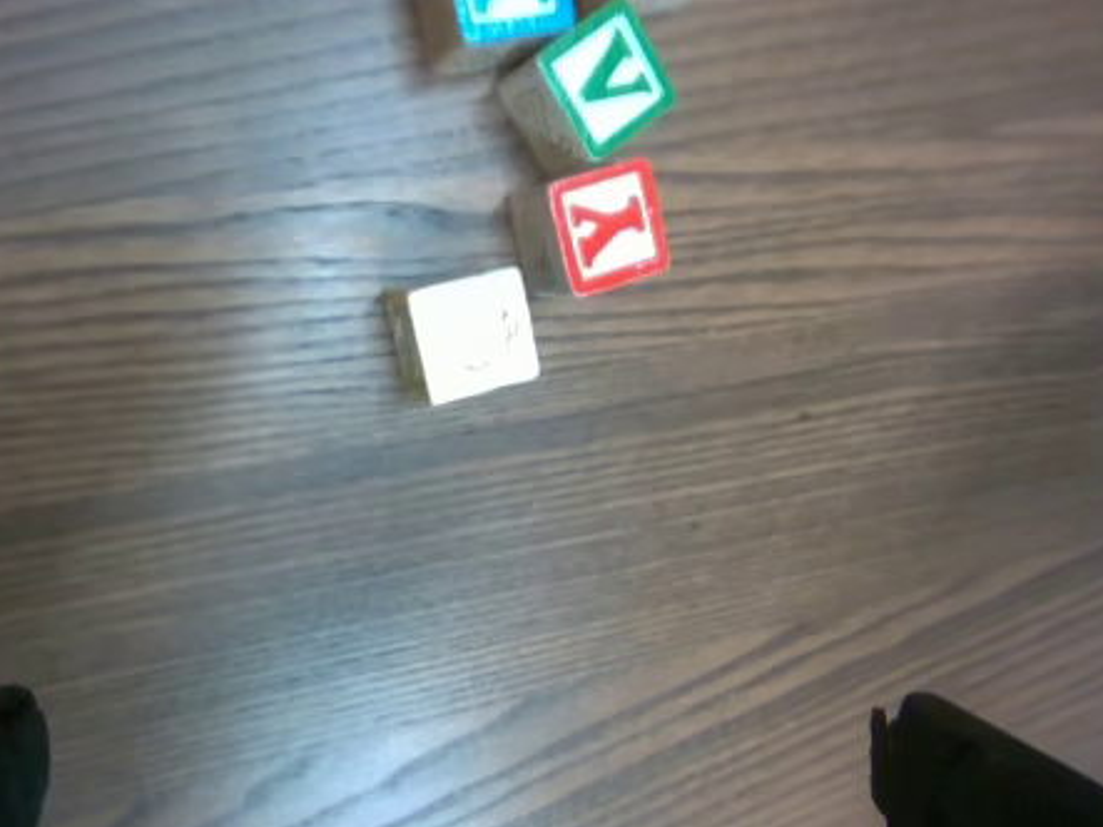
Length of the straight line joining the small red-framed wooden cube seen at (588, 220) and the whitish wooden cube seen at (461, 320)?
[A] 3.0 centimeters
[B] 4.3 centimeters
B
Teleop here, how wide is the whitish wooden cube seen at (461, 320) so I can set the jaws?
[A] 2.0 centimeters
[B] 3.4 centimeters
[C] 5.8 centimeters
B
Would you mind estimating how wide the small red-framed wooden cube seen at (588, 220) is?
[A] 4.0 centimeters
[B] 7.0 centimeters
A
